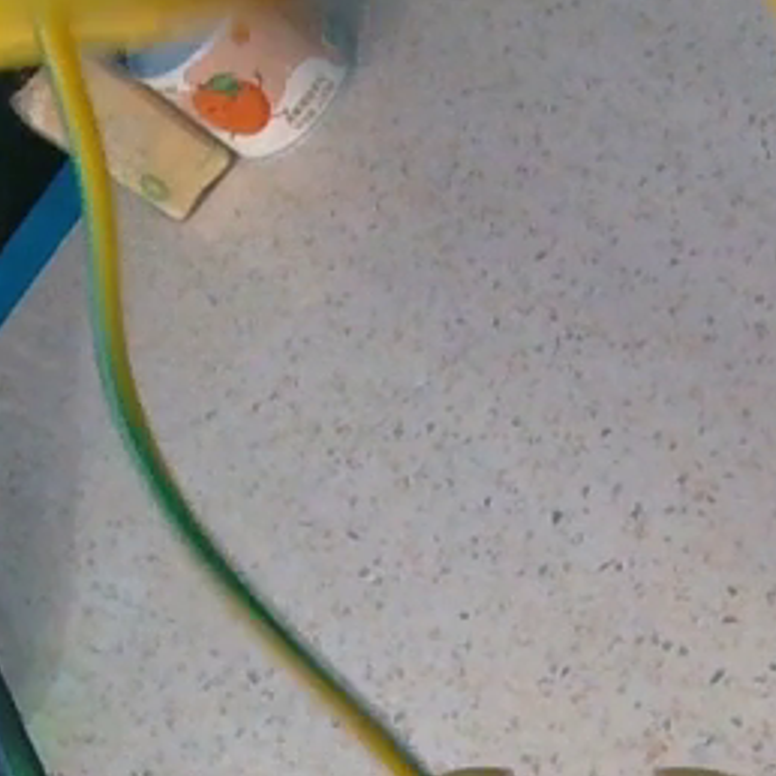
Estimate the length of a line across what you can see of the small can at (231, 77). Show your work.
Real span ~ 5.9 cm
Endpoints: (200, 118), (286, 6)
Span in the image = sqrt((286 - 200)**2 + (118 - 6)**2) = 141 px
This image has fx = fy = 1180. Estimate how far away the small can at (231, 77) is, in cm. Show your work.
Distance = focal length * real span / span in the image = 1180 * 5.9 / 141 = 49.4 cm
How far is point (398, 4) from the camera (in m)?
0.52
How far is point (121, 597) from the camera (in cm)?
44.3
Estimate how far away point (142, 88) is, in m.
0.49
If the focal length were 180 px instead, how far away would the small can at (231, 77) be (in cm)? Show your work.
Distance = focal length * real span / span in the image = 180 * 5.9 / 141 = 7.5 cm
